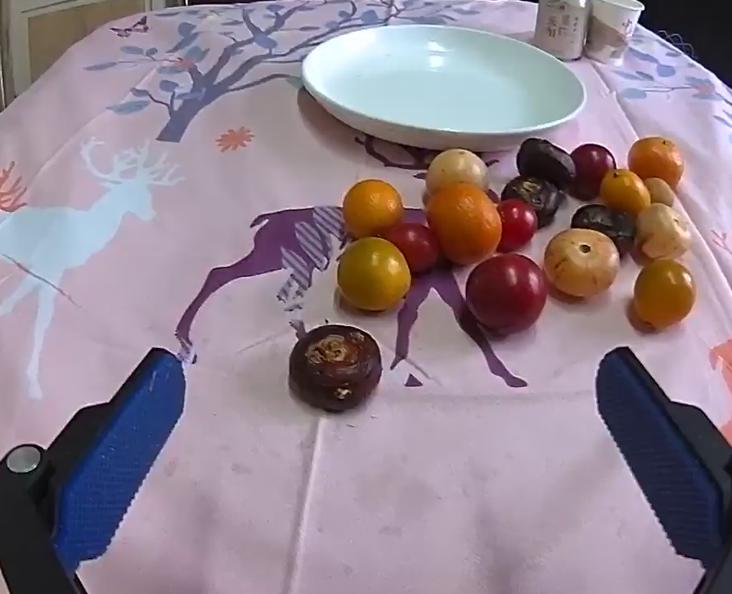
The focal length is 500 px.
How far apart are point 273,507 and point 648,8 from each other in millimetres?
1473

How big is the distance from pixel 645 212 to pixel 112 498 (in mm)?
316

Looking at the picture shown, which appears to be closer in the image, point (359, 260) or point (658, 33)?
point (359, 260)

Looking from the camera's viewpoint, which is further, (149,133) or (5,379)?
(149,133)

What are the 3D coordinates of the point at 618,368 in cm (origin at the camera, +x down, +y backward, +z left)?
(1.8, -10.2, -5.6)

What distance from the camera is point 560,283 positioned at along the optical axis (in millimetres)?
265

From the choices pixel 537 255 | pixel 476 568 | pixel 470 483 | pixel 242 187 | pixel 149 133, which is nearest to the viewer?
pixel 476 568

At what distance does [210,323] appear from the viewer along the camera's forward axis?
259 mm

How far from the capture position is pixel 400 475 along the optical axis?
0.671 ft

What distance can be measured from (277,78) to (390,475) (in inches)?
15.47

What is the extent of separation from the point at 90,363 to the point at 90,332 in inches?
0.84

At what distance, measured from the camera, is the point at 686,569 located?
0.159 m

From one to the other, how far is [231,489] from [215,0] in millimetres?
1288

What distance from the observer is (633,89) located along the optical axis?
0.470 m

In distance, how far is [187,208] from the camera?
0.324 m

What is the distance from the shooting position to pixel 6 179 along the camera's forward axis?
0.329 m

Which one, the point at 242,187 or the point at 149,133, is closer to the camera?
the point at 242,187

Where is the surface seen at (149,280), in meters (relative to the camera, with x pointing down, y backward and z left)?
(-0.006, -0.278, 0.127)

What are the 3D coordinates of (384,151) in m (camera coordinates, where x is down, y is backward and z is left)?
(-0.111, -0.373, -0.014)

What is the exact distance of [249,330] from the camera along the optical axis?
258mm

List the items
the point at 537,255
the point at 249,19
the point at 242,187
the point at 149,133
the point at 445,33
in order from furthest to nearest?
the point at 249,19 → the point at 445,33 → the point at 149,133 → the point at 242,187 → the point at 537,255

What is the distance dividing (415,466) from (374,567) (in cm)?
4.9

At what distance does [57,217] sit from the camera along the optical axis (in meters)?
0.303
